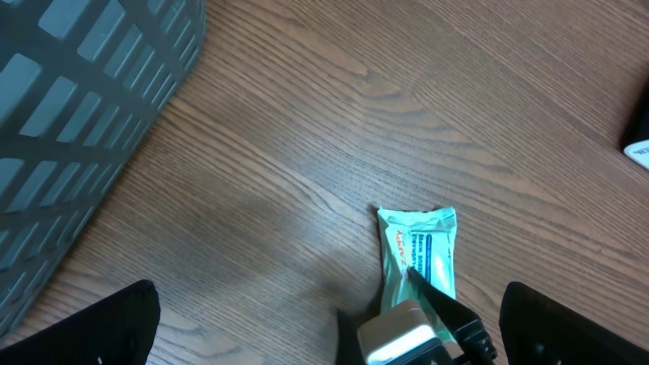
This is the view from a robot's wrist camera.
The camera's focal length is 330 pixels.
Looking at pixel (251,96) and pixel (522,54), the one further back is pixel (522,54).
Looking at pixel (390,131) and pixel (57,203), the one further back is pixel (390,131).
Looking at pixel (161,150) and pixel (475,194), the one further back is pixel (475,194).
Pixel (298,208) sits 305 mm from the camera.
